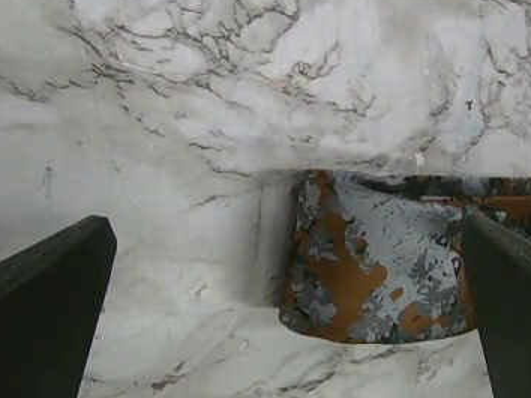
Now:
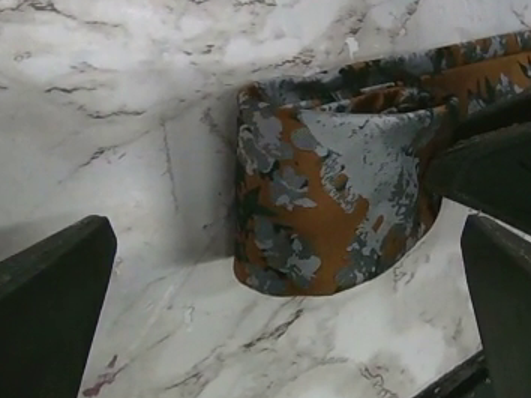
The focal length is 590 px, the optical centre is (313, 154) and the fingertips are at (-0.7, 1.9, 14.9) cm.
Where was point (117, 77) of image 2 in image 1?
[238, 145]
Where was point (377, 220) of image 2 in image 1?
[395, 290]
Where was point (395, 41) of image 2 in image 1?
[456, 164]
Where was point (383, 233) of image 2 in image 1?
[402, 305]
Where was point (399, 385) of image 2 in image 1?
out of view
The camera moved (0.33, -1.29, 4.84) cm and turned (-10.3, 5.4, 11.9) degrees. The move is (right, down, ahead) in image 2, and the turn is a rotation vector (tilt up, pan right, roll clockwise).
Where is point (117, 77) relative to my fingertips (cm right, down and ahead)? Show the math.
Match in image 1: (238, 145)
Lens distortion: small
Without the rotation = (238, 145) rotated by (10.3, -5.4, -11.9) degrees = (168, 59)
Parallax in x = 168 - 117 = 51 px
Pixels from centre = 168 - 313 = -145 px
Depth = (focal length * move right - pixels from centre * move ahead) / parallax = (590 * 0.33 - (-145) * 4.84) / 51 = (194.7 - (-701.8)) / 51 = 896.5 / 51 = 17.6 cm
Right of the camera = (x - centre x) * depth / focal length = (117 - 313) * 17.6 / 590 = -5.8 cm
Down from the camera = (y - centre y) * depth / focal length = (77 - 154) * 17.6 / 590 = -2.3 cm
Offset = (right, down, depth) - fingertips = (-5.8, -2.3, 17.6) - (-0.7, 1.9, 14.9) = (-5.1, -4.2, 2.7) cm
Between the fingers? no
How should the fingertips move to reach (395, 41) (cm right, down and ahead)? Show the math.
Match in image 1: (456, 164)
Lens distortion: small
Without the rotation = (456, 164) rotated by (10.3, -5.4, -11.9) degrees = (388, 34)
Parallax in x = 388 - 395 = -7 px, too small to triangulate
Estimated depth: about 26.4 cm
Right of the camera = (x - centre x) * depth / focal length = (395 - 313) * 26.4 / 590 = 3.7 cm
Down from the camera = (y - centre y) * depth / focal length = (41 - 154) * 26.4 / 590 = -5.1 cm
Offset = (right, down, depth) - fingertips = (3.7, -5.1, 26.4) - (-0.7, 1.9, 14.9) = (4.4, -7.0, 11.5) cm
Between the fingers? no
